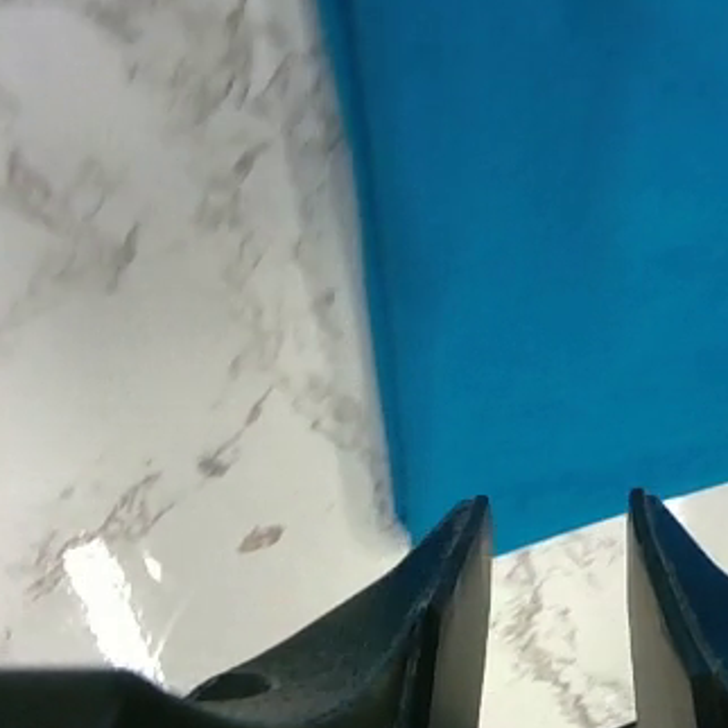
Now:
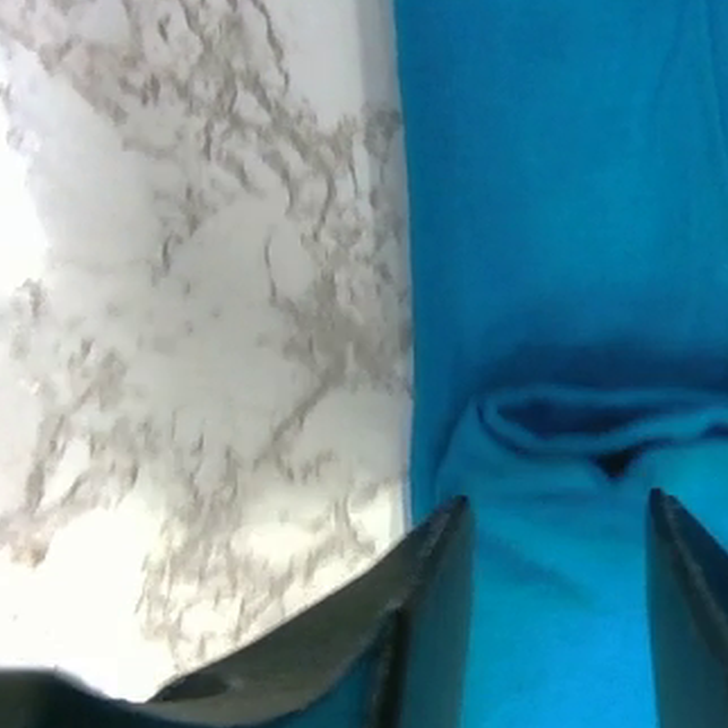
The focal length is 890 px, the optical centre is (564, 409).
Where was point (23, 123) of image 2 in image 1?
out of view
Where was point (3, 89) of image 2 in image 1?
out of view
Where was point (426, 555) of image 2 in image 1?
on the gripper
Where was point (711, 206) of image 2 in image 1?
out of view
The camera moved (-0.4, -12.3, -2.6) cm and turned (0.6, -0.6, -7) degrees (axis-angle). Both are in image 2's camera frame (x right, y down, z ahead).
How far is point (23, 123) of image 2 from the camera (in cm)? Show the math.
Same point in image 1: out of view, so can't triangulate
Depth: about 10.5 cm
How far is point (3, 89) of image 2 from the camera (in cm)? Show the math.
Same point in image 1: out of view, so can't triangulate
Depth: about 10.2 cm
